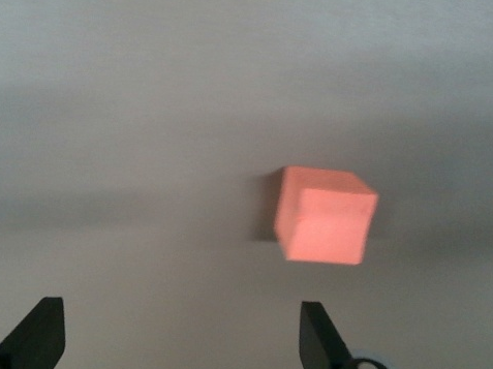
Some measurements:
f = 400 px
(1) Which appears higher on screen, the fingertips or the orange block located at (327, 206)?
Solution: The orange block located at (327, 206) is higher in the photo.
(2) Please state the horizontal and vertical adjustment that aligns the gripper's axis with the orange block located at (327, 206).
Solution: Move the gripper 0.102 meters to the right and 0.023 meters up.
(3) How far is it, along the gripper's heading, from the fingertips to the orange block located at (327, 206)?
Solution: 0.148 meters.
